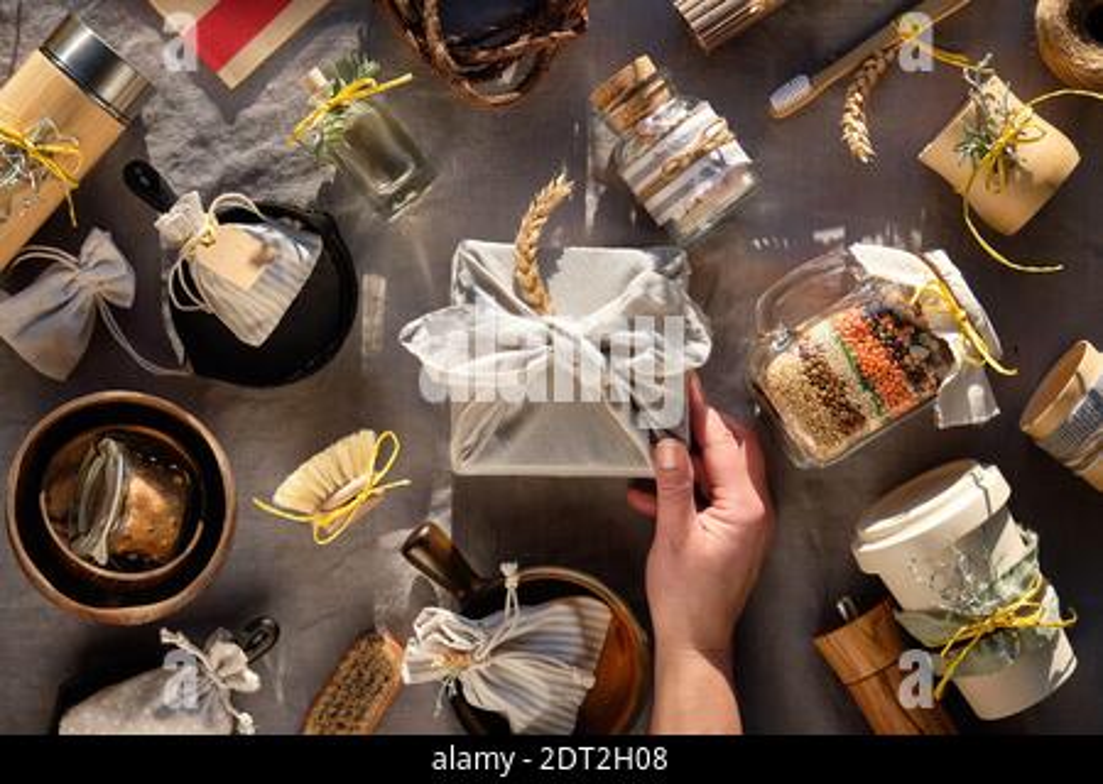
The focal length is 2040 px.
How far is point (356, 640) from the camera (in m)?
1.247
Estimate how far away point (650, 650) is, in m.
1.240
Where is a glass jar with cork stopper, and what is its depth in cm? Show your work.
Pixel: (672, 150)
Endpoints: (618, 72), (721, 219)
Apparent span = √((721 − 618)² + (219 − 72)²) = 179 px
Physical span ≈ 10.5 cm
Depth = focal length × physical span ÷ apparent span = 2040 × 10.5 ÷ 179 = 119.7 cm
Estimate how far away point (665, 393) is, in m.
1.182
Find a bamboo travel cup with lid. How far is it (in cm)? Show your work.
Pixel: (969, 581)
Endpoints: (910, 483), (1042, 699)
Apparent span = √((1042 − 910)² + (699 − 483)²) = 253 px
Physical span ≈ 14.6 cm
Depth = focal length × physical span ÷ apparent span = 2040 × 14.6 ÷ 253 = 117.7 cm
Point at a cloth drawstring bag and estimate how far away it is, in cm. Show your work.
Pixel: (513, 657)
Endpoints: (405, 655), (599, 657)
Apparent span = √((599 − 405)² + (657 − 655)²) = 194 px
Physical span ≈ 11.4 cm
Depth = focal length × physical span ÷ apparent span = 2040 × 11.4 ÷ 194 = 119.9 cm
